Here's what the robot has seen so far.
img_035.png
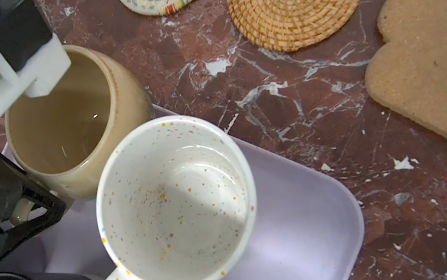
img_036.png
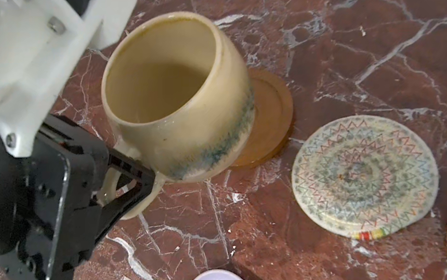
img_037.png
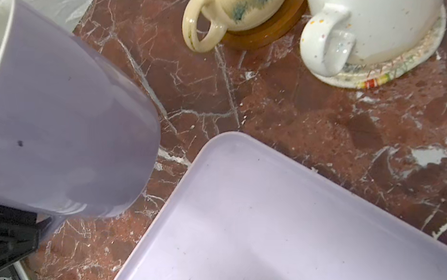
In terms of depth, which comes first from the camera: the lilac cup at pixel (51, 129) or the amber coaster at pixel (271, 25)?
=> The lilac cup
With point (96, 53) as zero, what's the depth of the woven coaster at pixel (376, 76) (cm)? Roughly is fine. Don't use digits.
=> Sixteen centimetres
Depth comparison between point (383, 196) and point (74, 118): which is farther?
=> Point (383, 196)
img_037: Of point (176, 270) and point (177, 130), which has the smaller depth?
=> Point (176, 270)
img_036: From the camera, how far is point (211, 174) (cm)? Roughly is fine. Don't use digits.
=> Twenty-two centimetres
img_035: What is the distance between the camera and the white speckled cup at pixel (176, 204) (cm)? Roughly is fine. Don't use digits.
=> Twenty-six centimetres
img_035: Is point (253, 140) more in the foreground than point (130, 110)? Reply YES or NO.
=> NO
